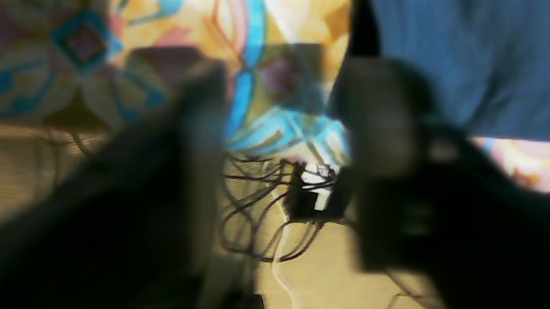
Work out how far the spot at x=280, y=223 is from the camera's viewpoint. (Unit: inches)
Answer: 43.3
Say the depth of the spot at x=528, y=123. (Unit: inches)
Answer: 6.1
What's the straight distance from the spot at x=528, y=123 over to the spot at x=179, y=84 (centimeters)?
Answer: 10.9
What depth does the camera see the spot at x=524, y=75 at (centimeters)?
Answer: 14.8
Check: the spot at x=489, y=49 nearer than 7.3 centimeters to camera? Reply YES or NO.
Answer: NO
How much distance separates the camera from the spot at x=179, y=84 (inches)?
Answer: 5.1
